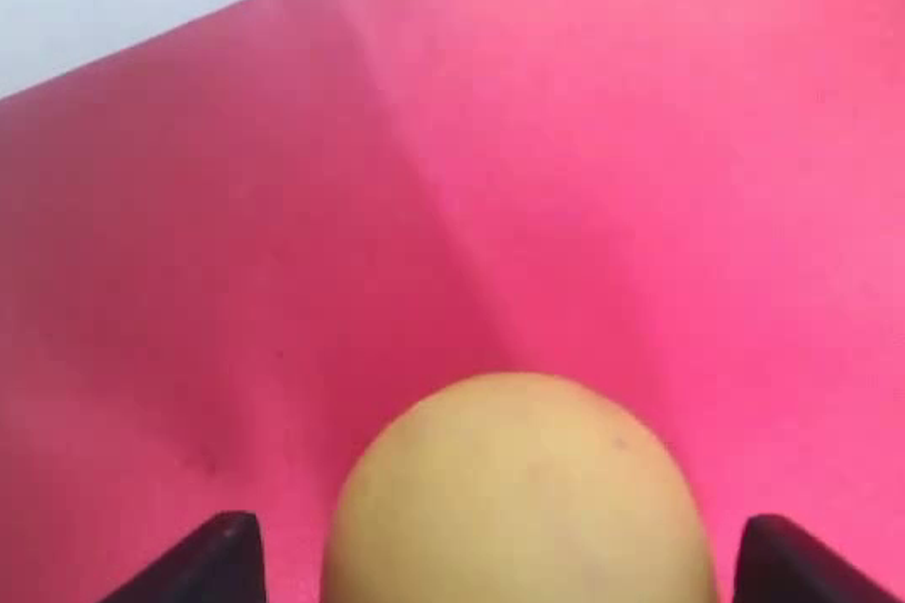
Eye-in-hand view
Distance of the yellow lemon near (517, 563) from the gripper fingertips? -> The fingertips are 2.4 centimeters from the yellow lemon near (517, 563).
